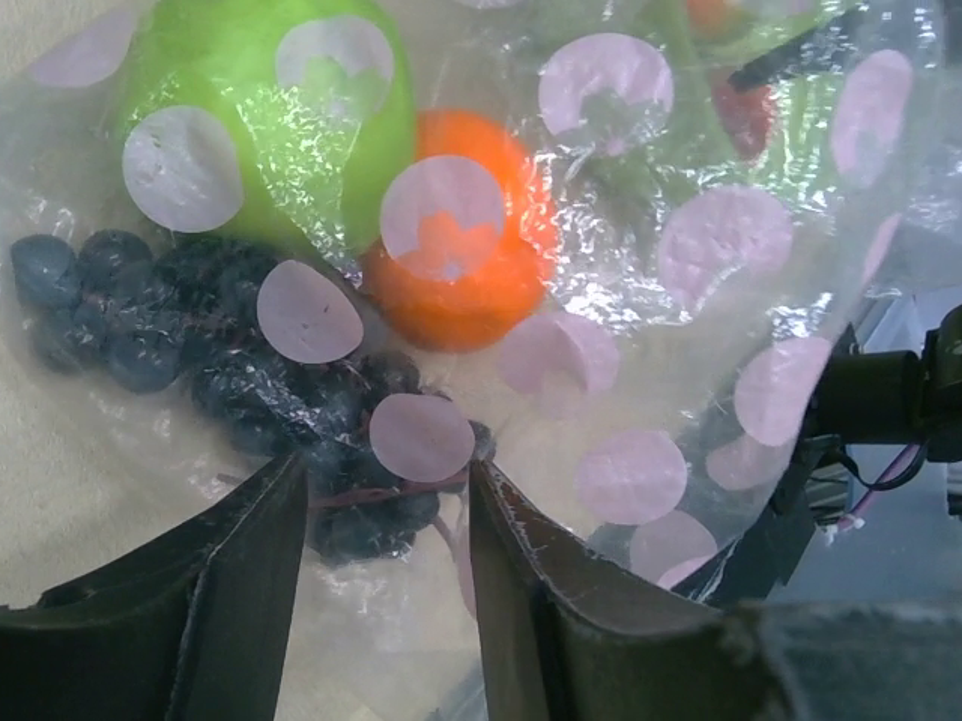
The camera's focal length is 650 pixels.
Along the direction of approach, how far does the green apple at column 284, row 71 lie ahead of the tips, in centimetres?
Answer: Roughly 6.6 cm.
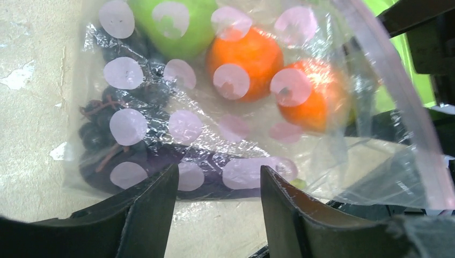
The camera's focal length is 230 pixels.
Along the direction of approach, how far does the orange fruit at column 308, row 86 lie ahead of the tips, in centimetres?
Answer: Roughly 5.1 cm.
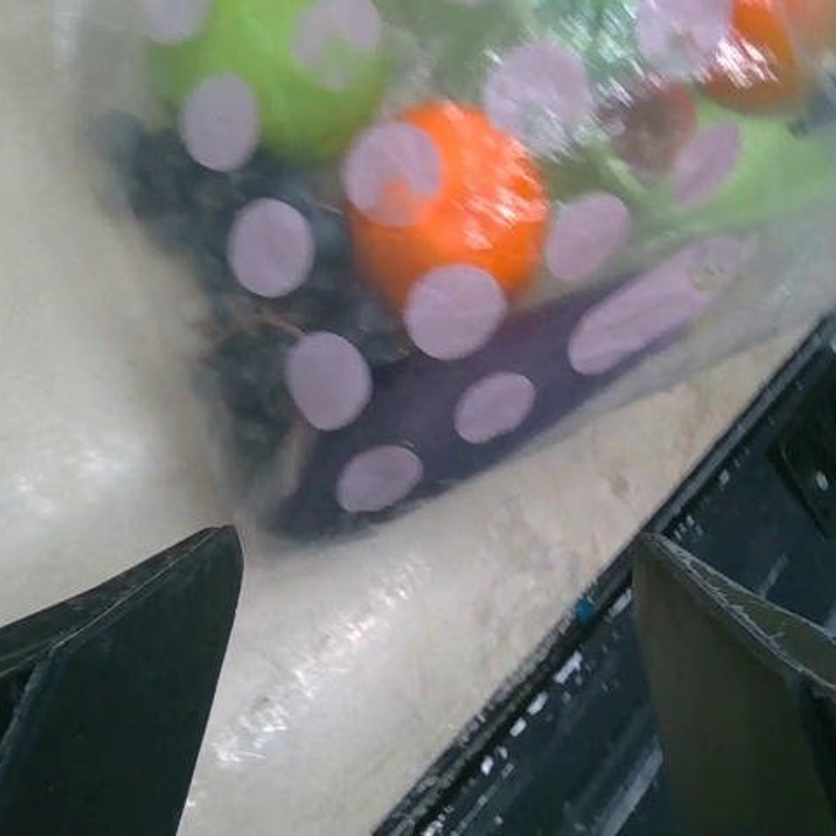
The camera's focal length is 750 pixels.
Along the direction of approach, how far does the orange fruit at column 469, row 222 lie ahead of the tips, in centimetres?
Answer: Roughly 9.3 cm.
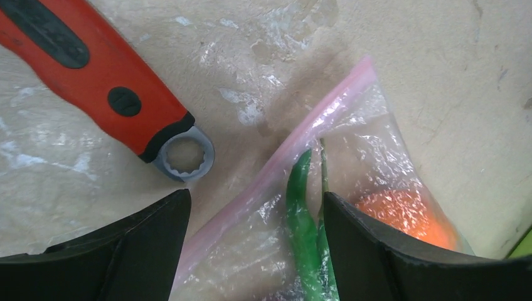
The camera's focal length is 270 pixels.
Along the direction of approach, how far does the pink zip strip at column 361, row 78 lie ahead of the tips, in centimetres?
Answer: Roughly 6.9 cm.
